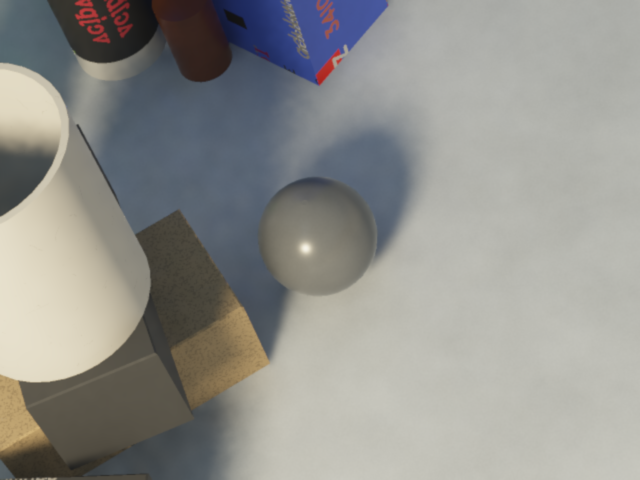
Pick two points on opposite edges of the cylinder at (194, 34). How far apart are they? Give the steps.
True span ~ 2.9 cm
Edge pixels: (169, 45), (220, 24)
Span in pixels = sqrt((220 - 169)**2 + (45 - 24)**2) = 55 px
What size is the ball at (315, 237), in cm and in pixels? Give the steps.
True span ~ 5.6 cm
Edge pixels: (275, 278), (359, 194)
Span in pixels = sqrt((359 - 275)**2 + (278 - 194)**2) = 119 px
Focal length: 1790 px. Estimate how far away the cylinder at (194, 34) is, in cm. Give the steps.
Distance from the camera = focal length * true span / span in pixels = 1790 * 2.9 / 55 = 94.4 cm
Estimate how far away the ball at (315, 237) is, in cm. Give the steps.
Distance from the camera = focal length * true span / span in pixels = 1790 * 5.6 / 119 = 84.2 cm
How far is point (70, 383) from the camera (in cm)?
73.1
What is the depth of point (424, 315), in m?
0.845
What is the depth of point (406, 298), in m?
0.852
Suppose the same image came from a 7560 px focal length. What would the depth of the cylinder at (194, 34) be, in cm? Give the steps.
Distance from the camera = focal length * true span / span in pixels = 7560 * 2.9 / 55 = 398.6 cm
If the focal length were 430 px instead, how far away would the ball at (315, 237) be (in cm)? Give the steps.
Distance from the camera = focal length * true span / span in pixels = 430 * 5.6 / 119 = 20.2 cm
